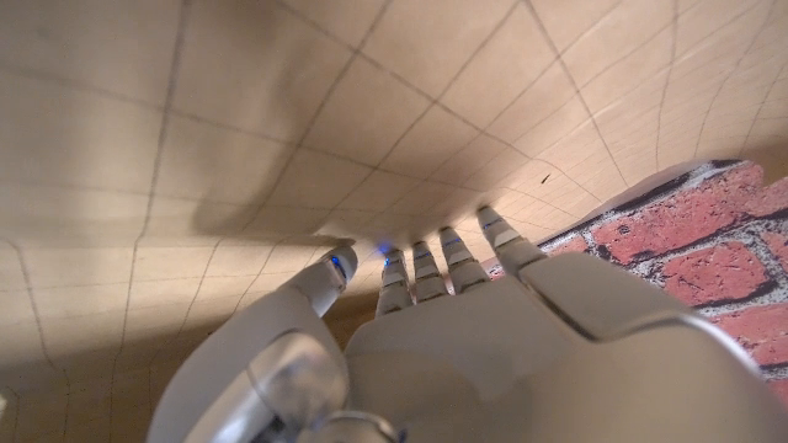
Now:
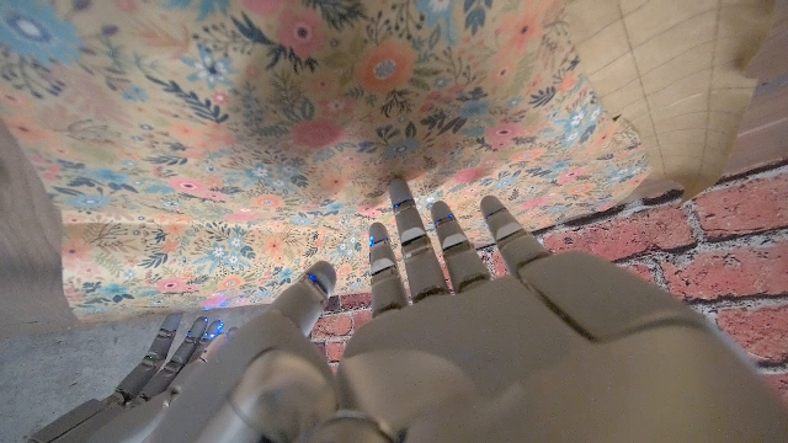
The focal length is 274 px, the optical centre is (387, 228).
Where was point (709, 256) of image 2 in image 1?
out of view
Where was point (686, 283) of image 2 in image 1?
out of view
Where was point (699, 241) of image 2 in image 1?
out of view
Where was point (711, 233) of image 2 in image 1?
out of view
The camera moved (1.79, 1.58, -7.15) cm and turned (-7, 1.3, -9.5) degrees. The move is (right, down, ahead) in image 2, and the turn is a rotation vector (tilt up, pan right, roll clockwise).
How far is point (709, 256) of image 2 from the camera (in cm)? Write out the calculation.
In image 1: out of view, so can't triangulate
Depth by eye ≈ 35.5 cm
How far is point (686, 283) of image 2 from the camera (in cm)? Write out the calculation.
In image 1: out of view, so can't triangulate
Depth by eye ≈ 36.7 cm
